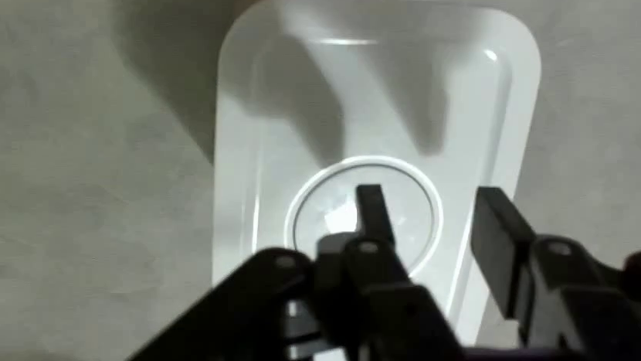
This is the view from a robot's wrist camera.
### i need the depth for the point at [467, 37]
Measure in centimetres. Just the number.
17.3

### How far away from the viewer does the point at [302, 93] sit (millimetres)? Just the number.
173

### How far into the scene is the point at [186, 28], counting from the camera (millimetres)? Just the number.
320

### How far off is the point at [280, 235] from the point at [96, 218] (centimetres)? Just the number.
21.2

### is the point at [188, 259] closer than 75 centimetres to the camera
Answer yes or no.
yes

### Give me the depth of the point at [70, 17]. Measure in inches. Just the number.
12.2

